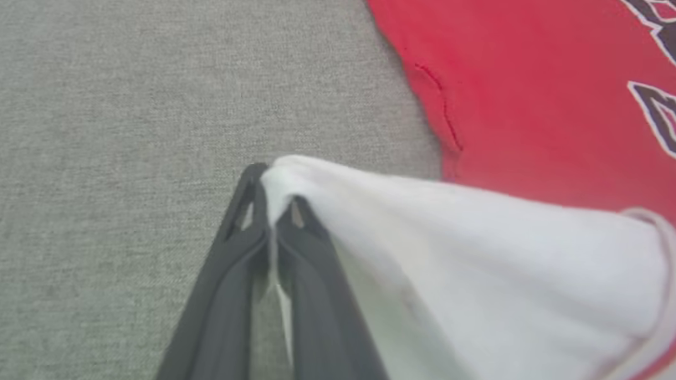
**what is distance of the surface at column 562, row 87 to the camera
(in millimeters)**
189 mm

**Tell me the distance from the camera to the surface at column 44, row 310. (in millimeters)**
125 mm

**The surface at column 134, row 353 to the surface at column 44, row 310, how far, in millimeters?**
34 mm

